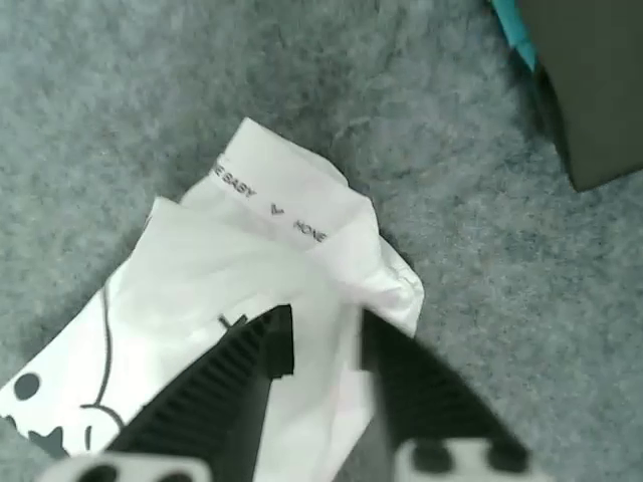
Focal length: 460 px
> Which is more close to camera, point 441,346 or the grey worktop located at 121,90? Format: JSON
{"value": "grey worktop located at 121,90"}
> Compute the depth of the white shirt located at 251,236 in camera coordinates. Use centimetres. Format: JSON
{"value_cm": 15.4}
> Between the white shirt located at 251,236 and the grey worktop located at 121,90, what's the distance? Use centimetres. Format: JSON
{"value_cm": 6.4}
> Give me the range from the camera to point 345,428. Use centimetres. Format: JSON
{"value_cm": 16.7}
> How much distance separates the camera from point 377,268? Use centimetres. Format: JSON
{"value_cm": 16.0}
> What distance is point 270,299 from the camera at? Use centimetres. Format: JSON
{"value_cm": 15.7}
